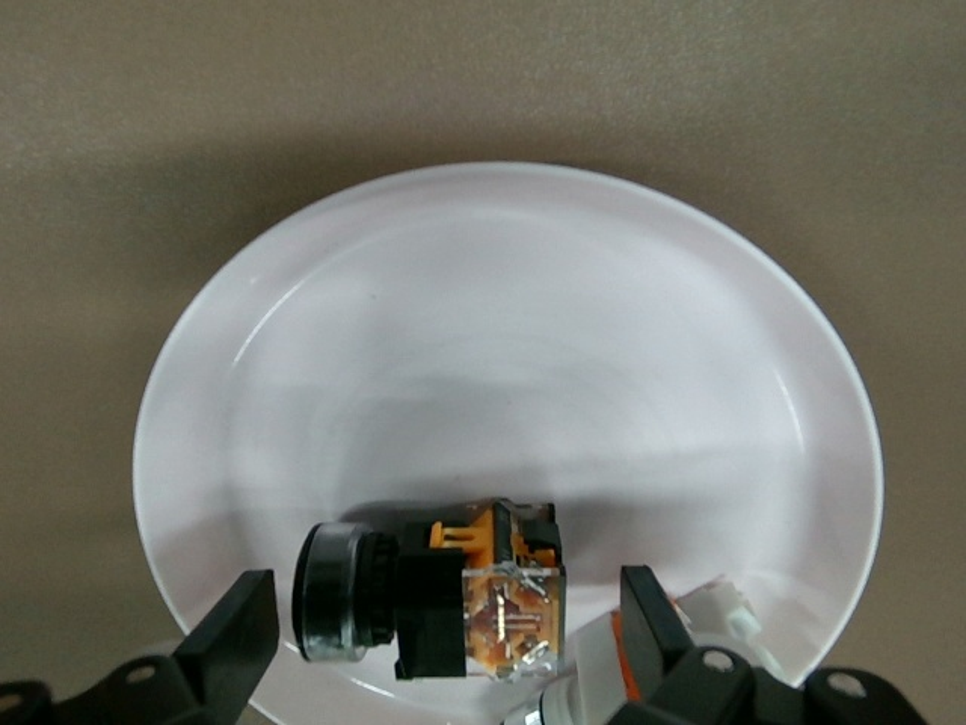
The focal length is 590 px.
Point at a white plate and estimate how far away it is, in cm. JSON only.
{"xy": [474, 331], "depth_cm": 14.5}
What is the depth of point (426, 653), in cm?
14.4
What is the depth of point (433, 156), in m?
0.134
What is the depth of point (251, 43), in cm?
12.6
